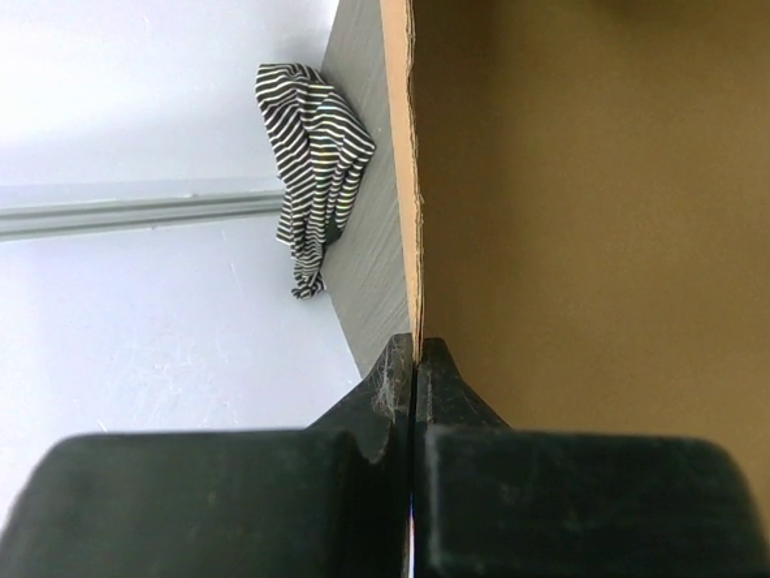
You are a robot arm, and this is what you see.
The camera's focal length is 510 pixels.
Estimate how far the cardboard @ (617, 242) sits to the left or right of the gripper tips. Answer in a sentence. The off-center distance of the cardboard @ (617, 242) from the gripper centerline is 0.083 m right.
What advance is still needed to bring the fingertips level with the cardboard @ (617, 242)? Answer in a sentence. Projected onto the approach axis, the distance from the fingertips to the cardboard @ (617, 242) comes to 0.061 m.
